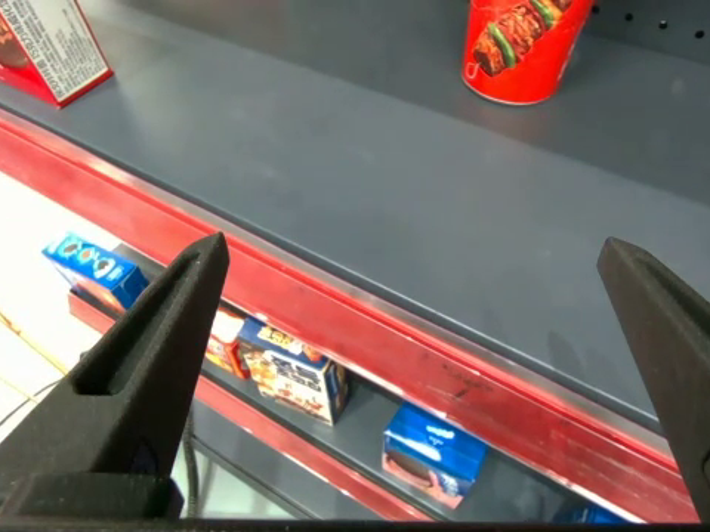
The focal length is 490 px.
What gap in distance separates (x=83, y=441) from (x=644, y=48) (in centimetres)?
46.2

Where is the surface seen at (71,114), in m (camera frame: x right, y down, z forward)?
(-0.193, -0.104, 0.338)

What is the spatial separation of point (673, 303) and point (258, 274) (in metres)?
0.236

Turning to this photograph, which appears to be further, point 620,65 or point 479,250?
point 620,65

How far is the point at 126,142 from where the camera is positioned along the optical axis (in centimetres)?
32.1

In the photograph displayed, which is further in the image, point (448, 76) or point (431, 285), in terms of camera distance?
point (448, 76)

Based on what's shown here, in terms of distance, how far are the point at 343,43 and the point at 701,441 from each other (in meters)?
0.370

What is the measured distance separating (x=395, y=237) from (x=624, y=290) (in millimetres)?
174

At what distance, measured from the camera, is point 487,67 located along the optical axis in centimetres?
32.7

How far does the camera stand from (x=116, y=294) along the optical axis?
2.168 ft

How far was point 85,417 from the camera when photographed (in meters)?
0.073

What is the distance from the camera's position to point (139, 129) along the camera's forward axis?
12.91 inches

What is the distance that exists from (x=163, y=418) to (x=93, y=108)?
32.3 centimetres

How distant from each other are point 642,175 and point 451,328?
17.3 cm

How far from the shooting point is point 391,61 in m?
0.367

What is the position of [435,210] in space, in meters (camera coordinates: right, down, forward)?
(0.048, -0.034, 0.287)

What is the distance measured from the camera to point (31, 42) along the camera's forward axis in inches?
12.14

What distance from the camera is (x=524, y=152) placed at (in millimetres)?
315

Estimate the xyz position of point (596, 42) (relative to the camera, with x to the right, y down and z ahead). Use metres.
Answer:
(0.200, -0.186, 0.387)

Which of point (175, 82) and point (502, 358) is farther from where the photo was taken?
point (175, 82)

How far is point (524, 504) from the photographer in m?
0.540
